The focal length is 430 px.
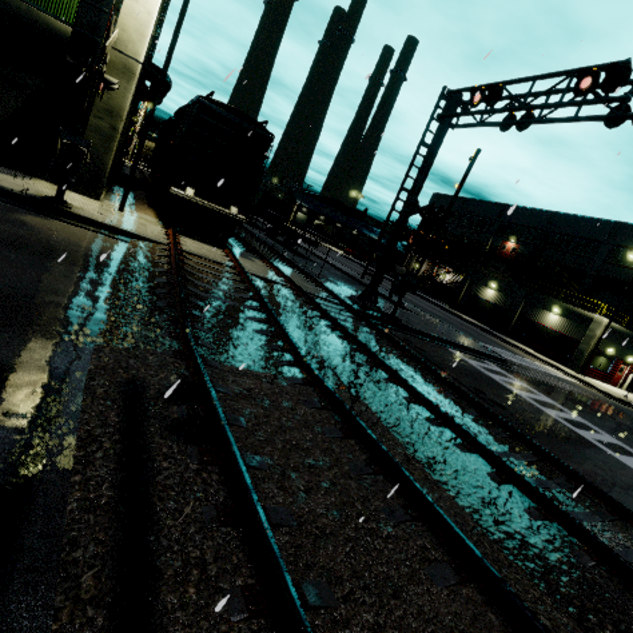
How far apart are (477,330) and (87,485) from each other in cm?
3578

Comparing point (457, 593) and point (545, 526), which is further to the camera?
point (545, 526)

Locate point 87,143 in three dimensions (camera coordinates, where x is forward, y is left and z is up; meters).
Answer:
(12.54, 6.15, 4.68)

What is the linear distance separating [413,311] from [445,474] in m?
19.9

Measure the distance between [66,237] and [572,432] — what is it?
14.9 metres

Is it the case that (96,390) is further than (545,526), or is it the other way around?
(545,526)

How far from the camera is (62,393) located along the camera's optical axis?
15.4 feet

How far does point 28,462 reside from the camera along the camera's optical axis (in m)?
3.62

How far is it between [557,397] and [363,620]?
18.3 m

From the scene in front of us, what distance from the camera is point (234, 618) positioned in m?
2.67

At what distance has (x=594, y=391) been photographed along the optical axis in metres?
26.8

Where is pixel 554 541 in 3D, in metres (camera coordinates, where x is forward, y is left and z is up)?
(5.06, -3.04, -2.87)

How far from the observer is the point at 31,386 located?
15.2 feet

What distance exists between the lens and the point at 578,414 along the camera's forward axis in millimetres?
15857

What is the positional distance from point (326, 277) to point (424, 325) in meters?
9.43

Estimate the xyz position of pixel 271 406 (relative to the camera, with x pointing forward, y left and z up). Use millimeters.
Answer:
(5950, 590, -1251)

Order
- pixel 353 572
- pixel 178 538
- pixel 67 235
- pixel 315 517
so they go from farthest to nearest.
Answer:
1. pixel 67 235
2. pixel 315 517
3. pixel 353 572
4. pixel 178 538

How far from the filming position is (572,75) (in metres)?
11.2

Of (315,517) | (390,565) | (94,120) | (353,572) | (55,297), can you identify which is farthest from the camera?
(94,120)

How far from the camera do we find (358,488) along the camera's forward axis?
4.71 m

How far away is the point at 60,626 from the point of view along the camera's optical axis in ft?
8.08

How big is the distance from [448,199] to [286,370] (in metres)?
64.5

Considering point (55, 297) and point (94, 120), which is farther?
point (94, 120)
